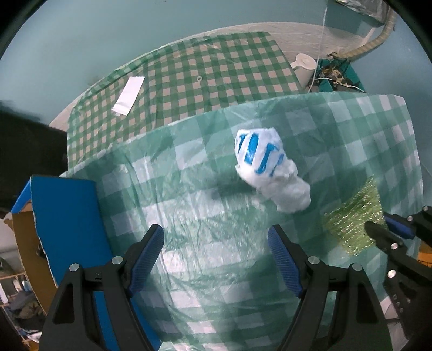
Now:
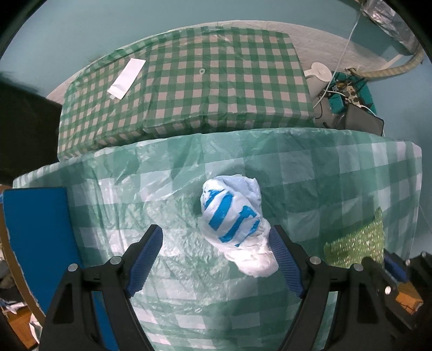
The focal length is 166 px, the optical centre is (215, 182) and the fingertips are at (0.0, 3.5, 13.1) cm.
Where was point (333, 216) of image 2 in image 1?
[342, 157]
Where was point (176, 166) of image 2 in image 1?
[207, 134]
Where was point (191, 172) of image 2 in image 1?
[220, 135]
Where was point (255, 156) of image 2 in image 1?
[267, 117]
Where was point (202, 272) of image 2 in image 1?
[243, 226]
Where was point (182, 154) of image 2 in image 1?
[210, 124]
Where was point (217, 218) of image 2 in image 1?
[249, 154]
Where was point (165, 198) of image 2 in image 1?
[200, 162]
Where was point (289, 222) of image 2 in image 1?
[307, 164]
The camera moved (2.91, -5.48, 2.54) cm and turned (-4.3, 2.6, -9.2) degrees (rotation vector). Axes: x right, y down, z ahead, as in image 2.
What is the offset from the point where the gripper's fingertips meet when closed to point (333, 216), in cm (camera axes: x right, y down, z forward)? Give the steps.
In image 1: (342, 157)
Lens distortion: too large to triangulate
Estimated depth ≈ 14.0 cm
Right of the camera ≈ 12.6 cm
Down from the camera ≈ 3.7 cm
Offset = (right, down, depth) - fingertips = (12.6, 3.7, 14.0) - (0.0, 3.5, 13.1) = (12.6, 0.2, 0.9) cm
Between the fingers? no
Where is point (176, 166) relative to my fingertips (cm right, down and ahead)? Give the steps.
In image 1: (207, 134)
Lens distortion: small
Without the rotation = (207, 134) rotated by (4.3, -2.6, 9.2) degrees = (208, 119)
Parallax in y = 119 - 166 = -47 px
Pixels from centre = 119 - 182 = -63 px
Depth = (focal length · move down - pixels from centre · move ahead) / parallax = (166 · (-5.48) - (-63) · 2.54) / (-47) = (-909.68 - (-160.02)) / (-47) = -749.66 / (-47) = 16.0 cm
Right of the camera = (x - centre x) · depth / focal length = (176 - 215) · 16.0 / 166 = -3.8 cm
Down from the camera = (y - centre y) · depth / focal length = (166 - 182) · 16.0 / 166 = -1.5 cm
Offset = (right, down, depth) - fingertips = (-3.8, -1.5, 16.0) - (0.0, 3.5, 13.1) = (-3.8, -5.0, 2.9) cm
Between the fingers? no
